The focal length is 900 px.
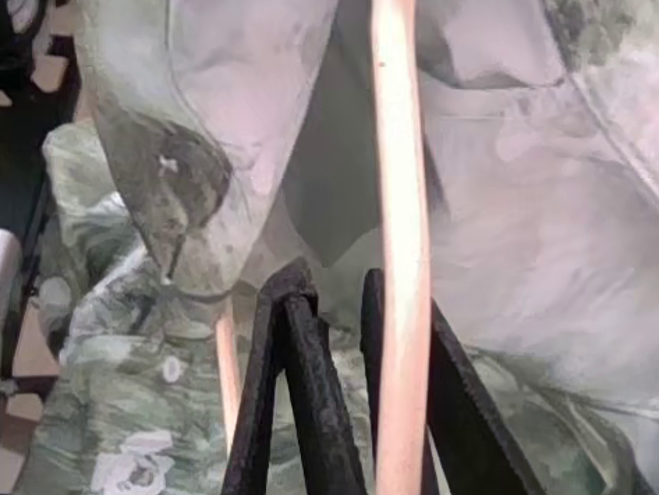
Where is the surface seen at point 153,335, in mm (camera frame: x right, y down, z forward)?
(-84, 41, 415)

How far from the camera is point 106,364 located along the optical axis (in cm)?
42.0

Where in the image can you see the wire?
[400, 239]

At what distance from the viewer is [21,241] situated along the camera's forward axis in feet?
1.567

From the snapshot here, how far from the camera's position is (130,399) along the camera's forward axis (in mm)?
404

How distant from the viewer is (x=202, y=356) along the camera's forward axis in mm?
395

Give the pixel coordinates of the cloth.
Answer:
[640, 214]

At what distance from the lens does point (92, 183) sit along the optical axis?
481mm

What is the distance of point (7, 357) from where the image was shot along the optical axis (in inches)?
18.09

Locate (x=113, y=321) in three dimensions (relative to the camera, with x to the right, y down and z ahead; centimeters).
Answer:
(-10.8, 3.7, 43.6)

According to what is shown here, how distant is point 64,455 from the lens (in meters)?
0.400

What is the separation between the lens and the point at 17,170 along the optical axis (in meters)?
0.502
